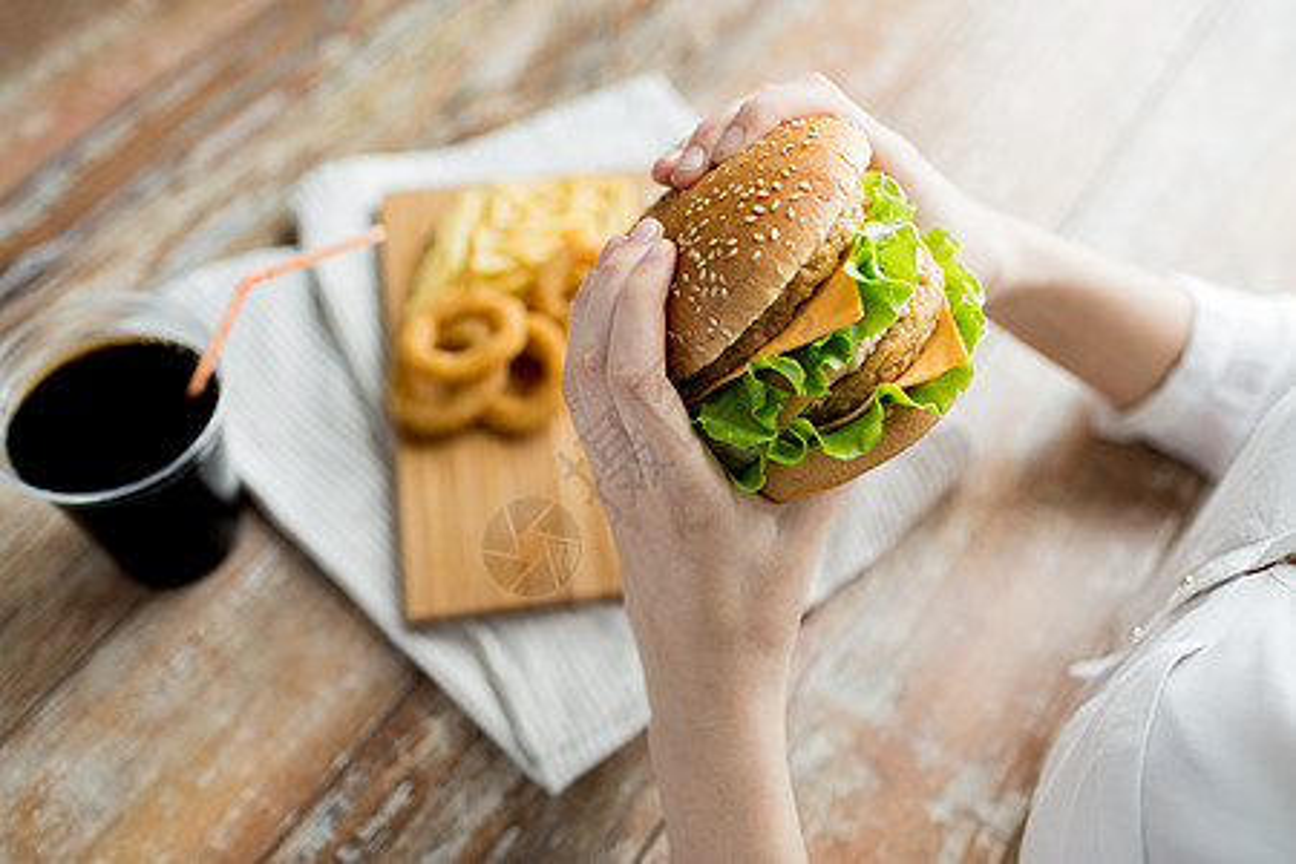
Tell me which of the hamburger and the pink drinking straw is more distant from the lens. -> pink drinking straw
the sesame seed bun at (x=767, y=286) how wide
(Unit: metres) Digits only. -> 0.120
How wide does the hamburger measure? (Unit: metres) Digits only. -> 0.109
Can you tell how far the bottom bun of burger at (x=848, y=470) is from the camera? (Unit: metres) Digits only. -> 0.506
